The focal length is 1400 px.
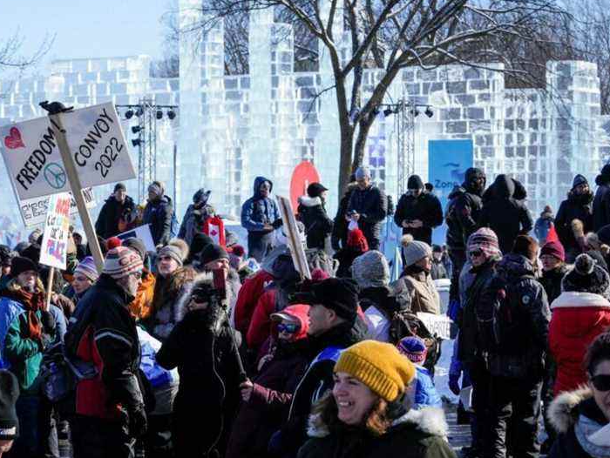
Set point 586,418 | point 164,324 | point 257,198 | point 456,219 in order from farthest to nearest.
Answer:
point 257,198
point 456,219
point 164,324
point 586,418

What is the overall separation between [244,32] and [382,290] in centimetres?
5041

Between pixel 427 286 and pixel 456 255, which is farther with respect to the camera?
pixel 456 255

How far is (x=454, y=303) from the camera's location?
44.5 feet

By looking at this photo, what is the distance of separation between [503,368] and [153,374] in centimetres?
245

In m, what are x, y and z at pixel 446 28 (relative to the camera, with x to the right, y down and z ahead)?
(5.36, -7.61, 52.97)

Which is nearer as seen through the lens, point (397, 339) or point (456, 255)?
point (397, 339)

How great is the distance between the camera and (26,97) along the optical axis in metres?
30.8

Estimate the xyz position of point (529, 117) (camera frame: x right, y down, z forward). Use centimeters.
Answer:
(490, -244, 3052)

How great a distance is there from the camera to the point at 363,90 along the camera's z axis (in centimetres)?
3087

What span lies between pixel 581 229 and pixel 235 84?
1443 centimetres

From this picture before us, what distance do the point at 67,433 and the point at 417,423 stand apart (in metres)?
9.24

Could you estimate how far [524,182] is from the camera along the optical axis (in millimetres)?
30751

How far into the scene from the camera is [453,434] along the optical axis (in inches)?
496

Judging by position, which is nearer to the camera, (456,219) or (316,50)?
(456,219)

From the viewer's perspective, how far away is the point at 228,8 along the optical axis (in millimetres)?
28504

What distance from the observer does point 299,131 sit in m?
30.1

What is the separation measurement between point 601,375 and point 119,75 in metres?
26.3

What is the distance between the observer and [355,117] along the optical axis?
95.3ft

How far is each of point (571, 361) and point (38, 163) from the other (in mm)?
4637

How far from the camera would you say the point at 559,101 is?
99.9ft

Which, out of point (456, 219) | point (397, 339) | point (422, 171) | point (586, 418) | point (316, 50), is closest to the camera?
point (586, 418)

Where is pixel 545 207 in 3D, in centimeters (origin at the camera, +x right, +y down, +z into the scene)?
(473, -42, 2753)
